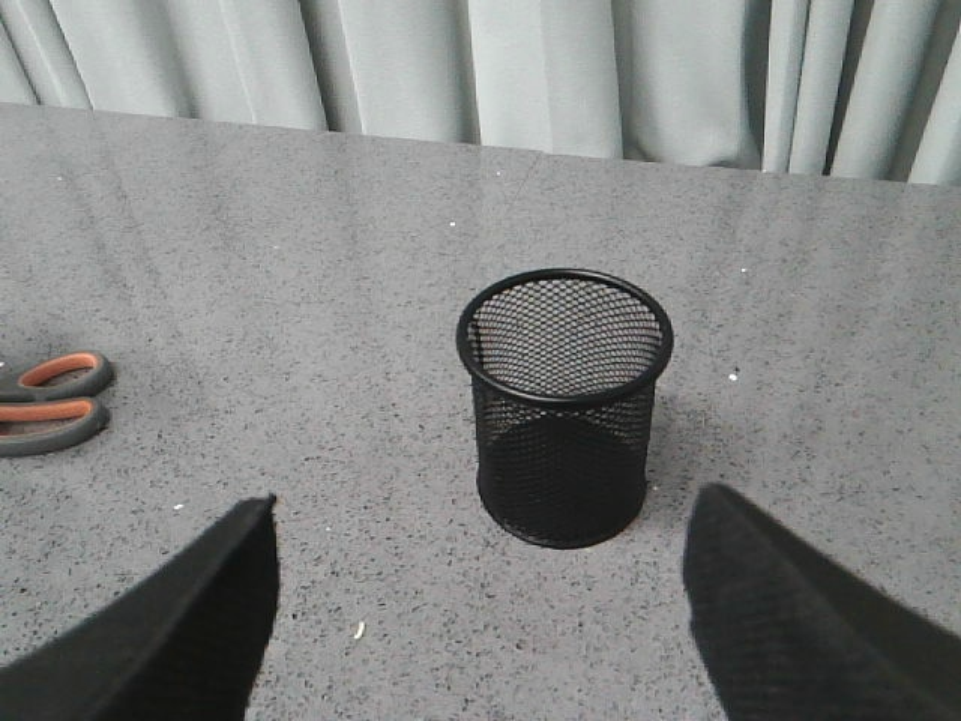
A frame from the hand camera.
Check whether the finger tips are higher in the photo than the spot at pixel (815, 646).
Yes.

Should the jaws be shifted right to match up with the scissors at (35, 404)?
No

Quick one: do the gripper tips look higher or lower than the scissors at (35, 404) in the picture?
In the picture, the gripper tips appear lower than the scissors at (35, 404).

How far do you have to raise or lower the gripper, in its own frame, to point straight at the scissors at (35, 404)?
Go 10.5 cm down.

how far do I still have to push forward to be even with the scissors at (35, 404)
Around 27.8 cm to go.

